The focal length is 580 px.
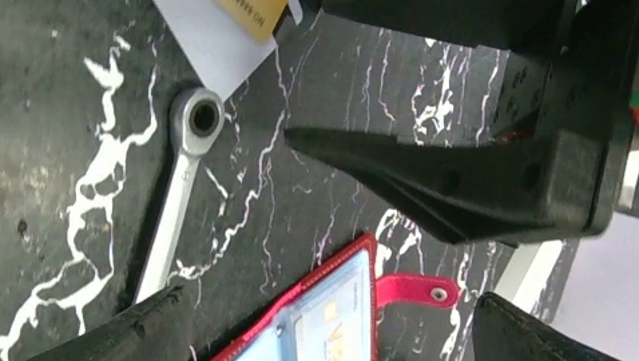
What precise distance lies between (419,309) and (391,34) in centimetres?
20.9

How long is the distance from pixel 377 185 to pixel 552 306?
634 millimetres

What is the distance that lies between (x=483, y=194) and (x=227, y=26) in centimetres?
10.7

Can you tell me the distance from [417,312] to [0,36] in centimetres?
32.6

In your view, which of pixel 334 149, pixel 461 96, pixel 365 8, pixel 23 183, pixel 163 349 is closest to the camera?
pixel 163 349

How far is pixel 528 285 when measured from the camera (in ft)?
1.803

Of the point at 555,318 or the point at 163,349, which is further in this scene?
the point at 555,318

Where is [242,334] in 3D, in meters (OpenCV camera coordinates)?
(-0.034, 0.069, 0.254)

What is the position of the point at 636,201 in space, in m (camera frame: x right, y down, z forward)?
(0.080, 0.005, 0.142)

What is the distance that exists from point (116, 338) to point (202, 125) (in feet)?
0.366

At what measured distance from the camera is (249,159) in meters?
0.235

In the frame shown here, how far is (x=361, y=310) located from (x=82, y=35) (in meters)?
0.213

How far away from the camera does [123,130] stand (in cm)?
18.7

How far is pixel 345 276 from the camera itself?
0.991ft

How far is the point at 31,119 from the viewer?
0.164 m

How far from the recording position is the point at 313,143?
0.701 feet

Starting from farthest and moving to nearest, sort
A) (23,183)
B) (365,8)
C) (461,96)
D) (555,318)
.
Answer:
(555,318)
(461,96)
(365,8)
(23,183)

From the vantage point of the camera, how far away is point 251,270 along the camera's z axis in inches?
10.04

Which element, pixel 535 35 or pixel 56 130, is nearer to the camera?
pixel 56 130

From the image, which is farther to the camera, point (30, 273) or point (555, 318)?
point (555, 318)

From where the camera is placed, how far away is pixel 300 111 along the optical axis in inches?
9.87

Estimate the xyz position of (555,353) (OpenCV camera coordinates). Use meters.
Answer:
(0.041, 0.030, 0.096)

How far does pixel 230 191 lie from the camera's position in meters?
0.232
